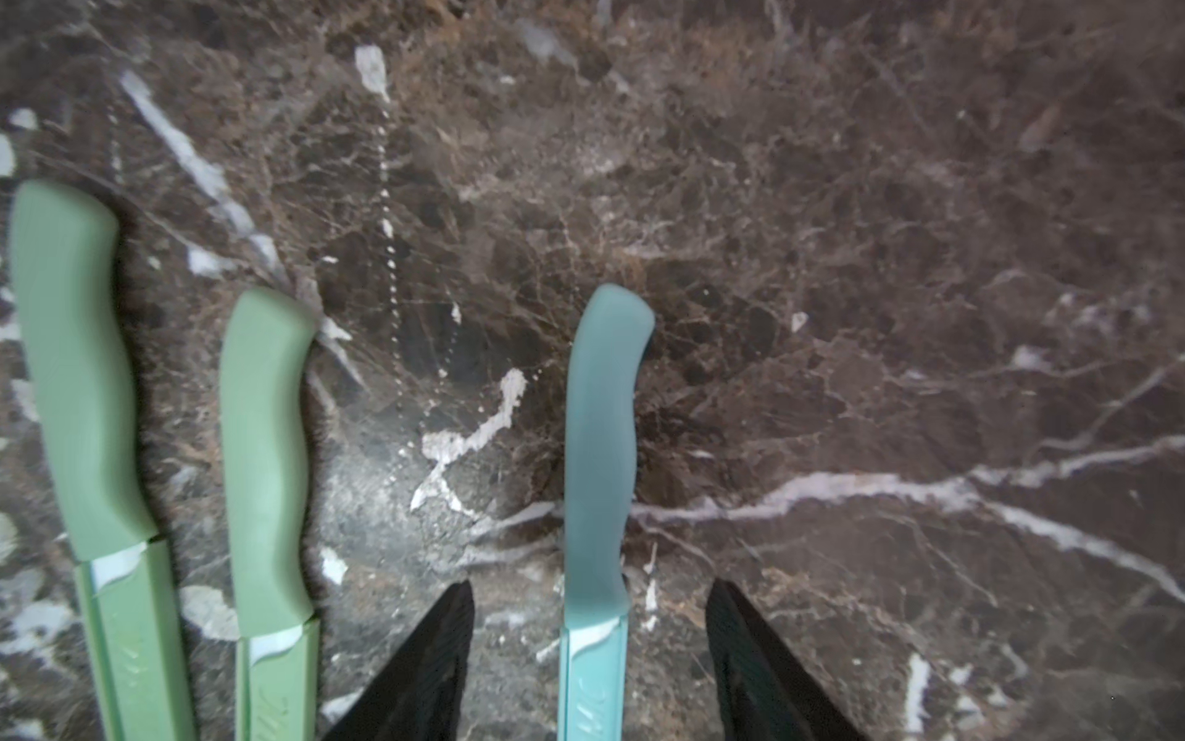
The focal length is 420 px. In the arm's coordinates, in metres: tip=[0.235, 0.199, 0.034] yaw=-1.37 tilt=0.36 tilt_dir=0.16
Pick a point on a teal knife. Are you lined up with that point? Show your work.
Teal knife: pixel (602, 436)
Where the gripper would land: (589, 561)
Error right in the image ≈ 0.003 m
Error up in the image ≈ 0.034 m
Image right, in the arm's axes = (cos(yaw), sin(yaw)) = (cos(-1.37), sin(-1.37)) = (0.199, -0.980)
Image up, in the arm's axes = (-sin(yaw), cos(yaw)) = (0.980, 0.199)
Move = error right × image right + error up × image up = 0.003 × (0.199, -0.980) + 0.034 × (0.980, 0.199) = (0.034, 0.004) m
Goal = tip + move = (0.235, 0.199) + (0.034, 0.004) = (0.269, 0.203) m
Distance to move = √(0.034² + 0.004²) = 0.034 m
Lined up (within 0.02 m)? 0.034 ≥ 0.02, so no
